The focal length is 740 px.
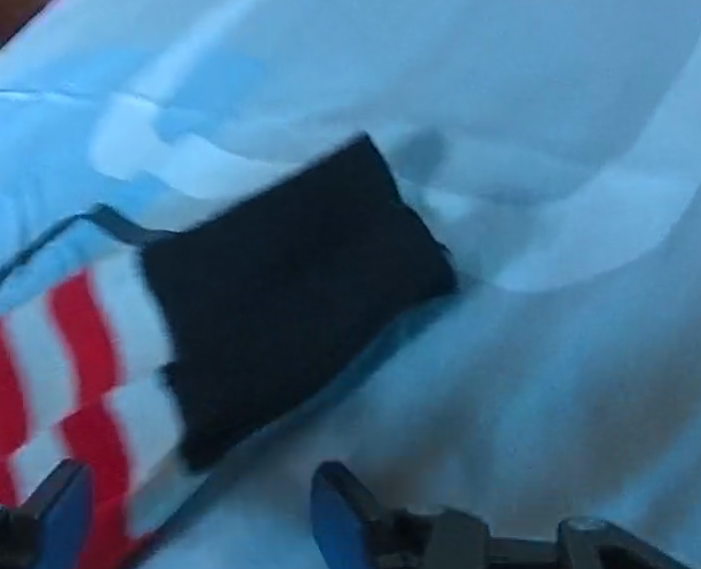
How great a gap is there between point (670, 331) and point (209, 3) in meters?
0.28

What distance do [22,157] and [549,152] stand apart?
0.24 metres

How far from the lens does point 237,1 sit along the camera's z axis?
321mm

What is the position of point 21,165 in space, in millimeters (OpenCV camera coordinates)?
(-148, -56, 316)

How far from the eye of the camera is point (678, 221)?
0.493 ft

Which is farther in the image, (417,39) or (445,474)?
(417,39)

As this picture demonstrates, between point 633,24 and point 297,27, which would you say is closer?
point 633,24

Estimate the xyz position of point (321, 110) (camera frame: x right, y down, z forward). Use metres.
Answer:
(-0.008, -0.056, 0.236)

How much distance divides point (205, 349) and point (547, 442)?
0.281 feet

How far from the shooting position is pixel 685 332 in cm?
13.4

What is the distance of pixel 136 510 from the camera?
0.510ft

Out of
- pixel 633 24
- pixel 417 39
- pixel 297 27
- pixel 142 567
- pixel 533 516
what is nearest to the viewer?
pixel 533 516

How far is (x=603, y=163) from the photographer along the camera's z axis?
0.560 feet

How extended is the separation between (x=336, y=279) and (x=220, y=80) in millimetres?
137

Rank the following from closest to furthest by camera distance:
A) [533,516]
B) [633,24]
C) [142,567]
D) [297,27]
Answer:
[533,516]
[142,567]
[633,24]
[297,27]

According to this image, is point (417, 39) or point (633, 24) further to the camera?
point (417, 39)

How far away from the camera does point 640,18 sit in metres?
0.20

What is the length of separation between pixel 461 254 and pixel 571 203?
2.9cm

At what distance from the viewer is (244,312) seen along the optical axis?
0.18 metres

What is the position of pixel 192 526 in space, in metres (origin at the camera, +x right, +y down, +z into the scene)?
(-0.033, 0.052, 0.151)

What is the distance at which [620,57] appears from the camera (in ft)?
0.62

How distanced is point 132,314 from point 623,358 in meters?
0.12

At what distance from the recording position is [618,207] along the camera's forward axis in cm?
16.0
